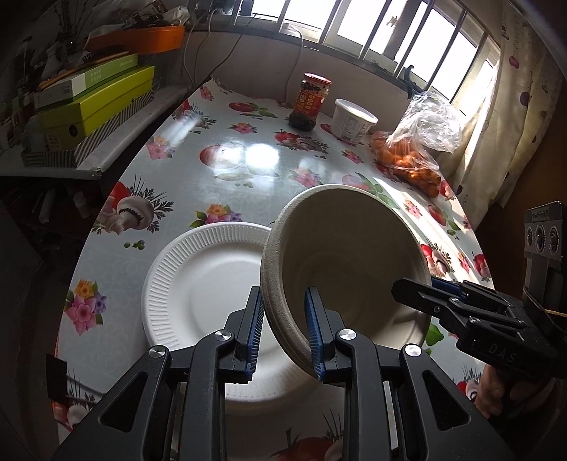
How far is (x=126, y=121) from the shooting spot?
0.339 metres

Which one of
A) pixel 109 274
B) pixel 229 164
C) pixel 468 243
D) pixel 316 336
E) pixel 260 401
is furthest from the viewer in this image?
pixel 468 243

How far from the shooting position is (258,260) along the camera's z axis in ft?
0.717

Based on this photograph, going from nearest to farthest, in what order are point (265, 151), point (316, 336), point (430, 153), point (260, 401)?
point (316, 336), point (260, 401), point (265, 151), point (430, 153)

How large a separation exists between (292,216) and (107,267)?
0.198m

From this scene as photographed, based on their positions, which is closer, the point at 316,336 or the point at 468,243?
the point at 316,336

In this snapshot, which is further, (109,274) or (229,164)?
(229,164)

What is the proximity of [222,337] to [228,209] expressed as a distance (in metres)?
0.204

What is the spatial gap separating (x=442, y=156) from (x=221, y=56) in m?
0.902

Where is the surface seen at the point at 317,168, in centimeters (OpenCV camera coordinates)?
(6.3, -12.3, 37.3)

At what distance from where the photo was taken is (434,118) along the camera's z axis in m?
0.352

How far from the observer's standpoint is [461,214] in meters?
0.451

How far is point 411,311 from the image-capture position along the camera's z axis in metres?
0.137

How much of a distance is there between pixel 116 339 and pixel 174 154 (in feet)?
0.903

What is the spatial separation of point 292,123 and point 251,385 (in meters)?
0.502

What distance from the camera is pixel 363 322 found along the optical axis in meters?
0.156

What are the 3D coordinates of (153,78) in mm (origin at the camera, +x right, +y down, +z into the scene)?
(-361, -449, 407)

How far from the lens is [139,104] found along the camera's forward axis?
361mm

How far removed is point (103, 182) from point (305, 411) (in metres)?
0.461

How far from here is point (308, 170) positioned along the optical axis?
0.363 meters

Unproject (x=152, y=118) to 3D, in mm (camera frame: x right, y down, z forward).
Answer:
(-297, -274, 380)

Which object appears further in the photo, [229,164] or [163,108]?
[163,108]

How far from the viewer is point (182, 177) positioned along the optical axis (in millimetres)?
273
